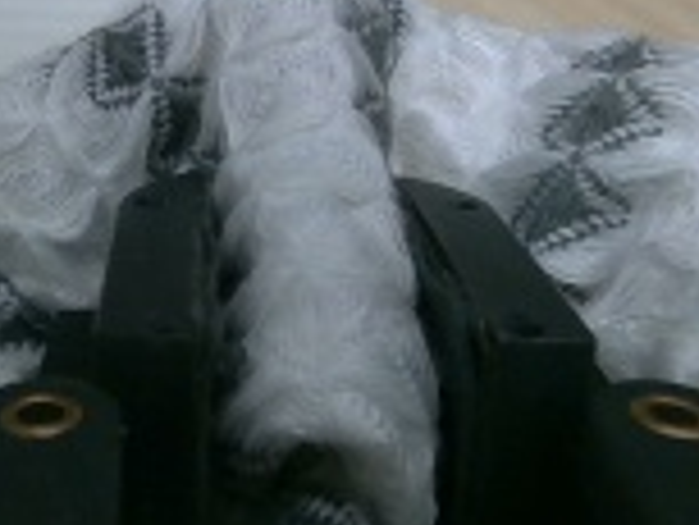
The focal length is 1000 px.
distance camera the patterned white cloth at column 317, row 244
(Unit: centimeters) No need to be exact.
~7 centimeters.
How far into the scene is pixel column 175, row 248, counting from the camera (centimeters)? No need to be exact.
~7 centimeters.
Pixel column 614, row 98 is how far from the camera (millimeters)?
~94 millimeters.
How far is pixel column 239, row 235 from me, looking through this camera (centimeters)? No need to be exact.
~8 centimeters.
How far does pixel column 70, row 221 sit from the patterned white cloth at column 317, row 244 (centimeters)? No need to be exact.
~3 centimeters.
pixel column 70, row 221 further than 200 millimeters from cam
No.
